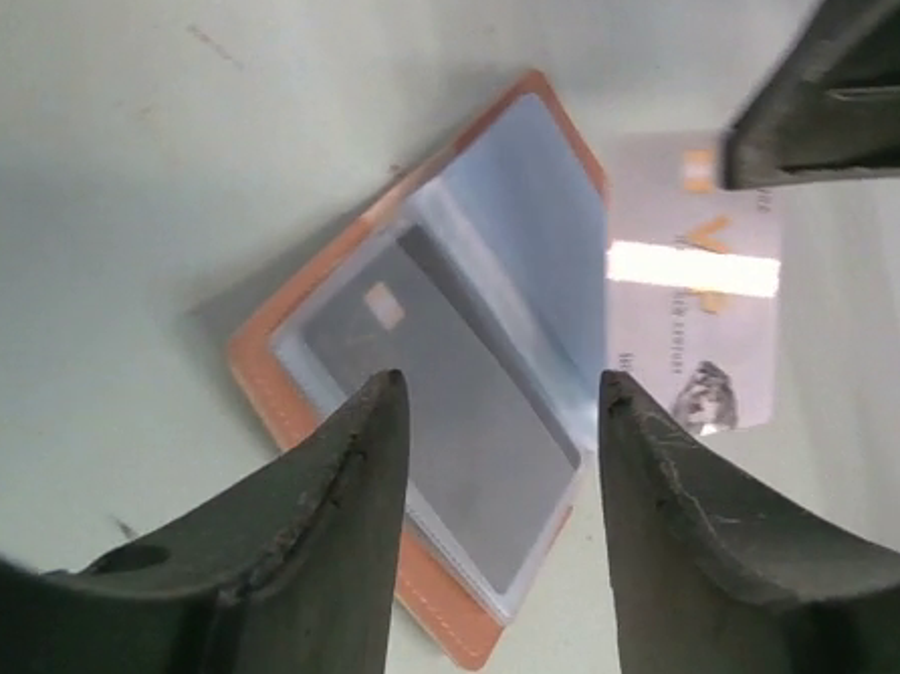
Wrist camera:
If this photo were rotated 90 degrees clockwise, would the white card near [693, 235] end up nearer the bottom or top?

Bottom.

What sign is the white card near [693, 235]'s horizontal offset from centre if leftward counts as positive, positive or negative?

Negative.

